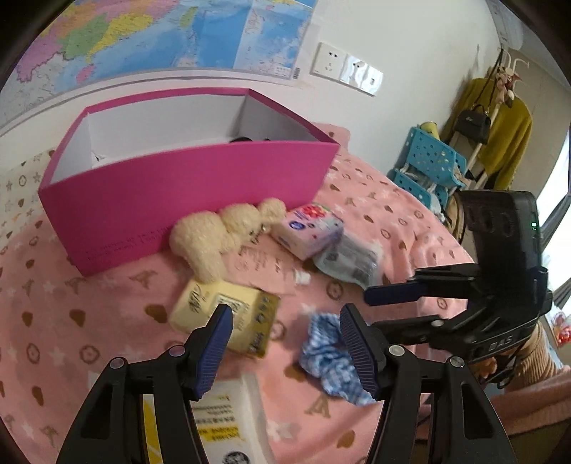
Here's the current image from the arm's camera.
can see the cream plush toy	Y
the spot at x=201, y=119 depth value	0.316 meters
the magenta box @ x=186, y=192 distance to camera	0.161 meters
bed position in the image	x=118, y=296
